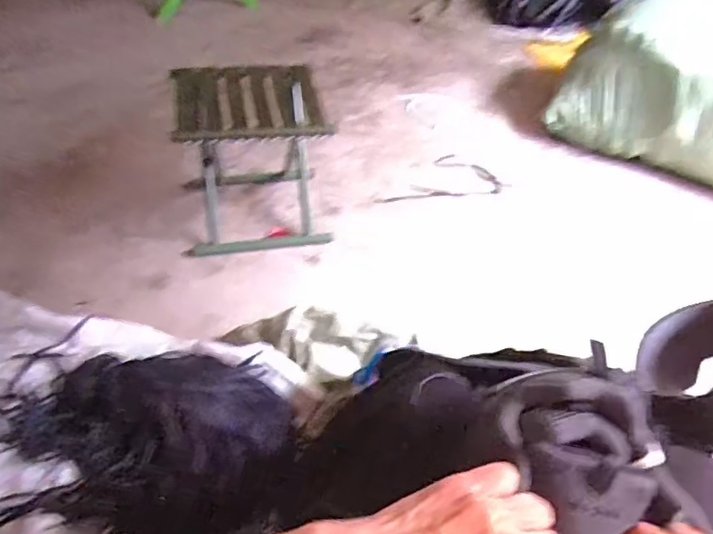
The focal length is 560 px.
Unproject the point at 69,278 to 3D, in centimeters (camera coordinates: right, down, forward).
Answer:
(-55.8, 2.2, 110.2)

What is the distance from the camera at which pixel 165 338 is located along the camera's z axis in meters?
1.097

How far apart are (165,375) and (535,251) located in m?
0.890

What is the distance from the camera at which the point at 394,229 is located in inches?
53.80

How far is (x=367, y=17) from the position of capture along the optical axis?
7.405ft

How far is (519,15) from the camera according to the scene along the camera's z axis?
7.959 feet

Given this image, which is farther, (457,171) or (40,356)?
(457,171)

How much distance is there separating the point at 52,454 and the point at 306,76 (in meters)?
0.851

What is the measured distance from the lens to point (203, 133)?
1.027 metres

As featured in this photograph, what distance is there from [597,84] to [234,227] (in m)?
1.063

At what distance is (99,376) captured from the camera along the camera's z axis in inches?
37.77

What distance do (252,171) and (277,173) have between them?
0.066m

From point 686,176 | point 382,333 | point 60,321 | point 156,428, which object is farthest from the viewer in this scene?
point 686,176

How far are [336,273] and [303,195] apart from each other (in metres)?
0.209

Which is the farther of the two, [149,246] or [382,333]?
[149,246]

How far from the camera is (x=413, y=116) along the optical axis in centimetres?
174.4

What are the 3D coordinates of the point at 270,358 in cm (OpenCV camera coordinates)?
(-14.4, 15.4, 94.2)

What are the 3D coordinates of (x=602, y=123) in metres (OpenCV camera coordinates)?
(0.691, -0.403, 1.558)

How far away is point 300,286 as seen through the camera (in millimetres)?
1190

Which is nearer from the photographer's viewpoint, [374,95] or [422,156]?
[422,156]

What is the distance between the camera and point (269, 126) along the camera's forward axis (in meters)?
1.047

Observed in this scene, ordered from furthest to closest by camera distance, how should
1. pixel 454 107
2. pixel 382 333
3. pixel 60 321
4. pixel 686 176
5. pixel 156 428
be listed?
1. pixel 454 107
2. pixel 686 176
3. pixel 60 321
4. pixel 382 333
5. pixel 156 428

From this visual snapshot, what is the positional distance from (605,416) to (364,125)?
1461mm
